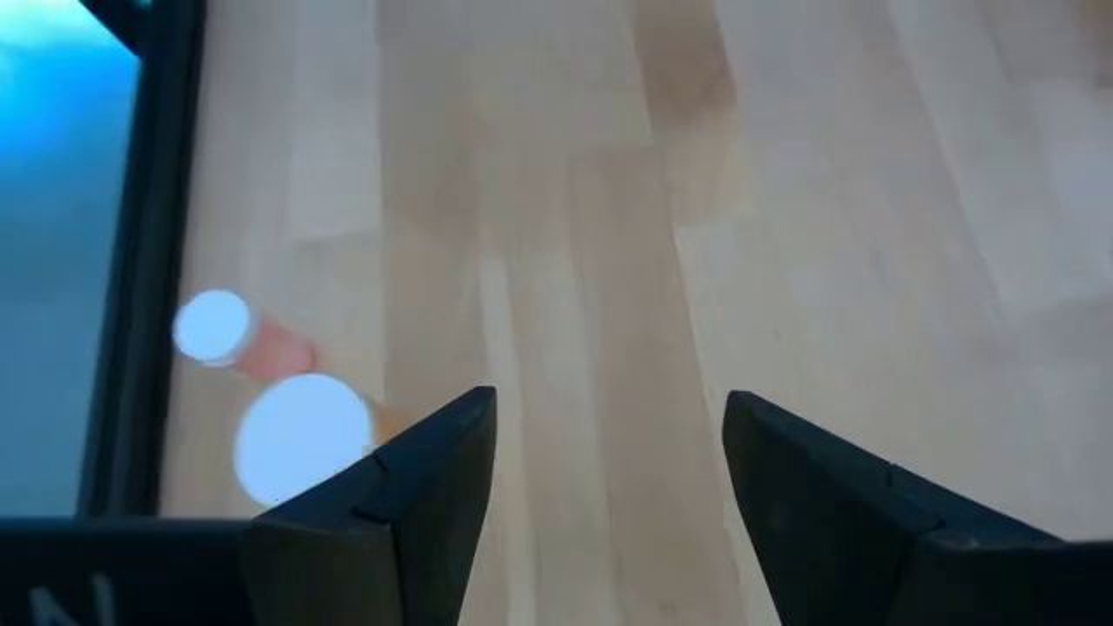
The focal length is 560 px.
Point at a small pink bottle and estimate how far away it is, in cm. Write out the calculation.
Pixel: (230, 336)
Opposite edges: (231, 366), (260, 312)
Apparent size = sqrt((260 - 231)^2 + (366 - 312)^2) = 61 px
Real size: about 2.2 cm
Distance = focal length * real size / apparent size = 560 * 2.2 / 61 = 20.2 cm
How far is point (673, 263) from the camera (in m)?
0.266
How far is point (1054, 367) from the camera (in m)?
0.243
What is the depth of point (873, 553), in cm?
6.3
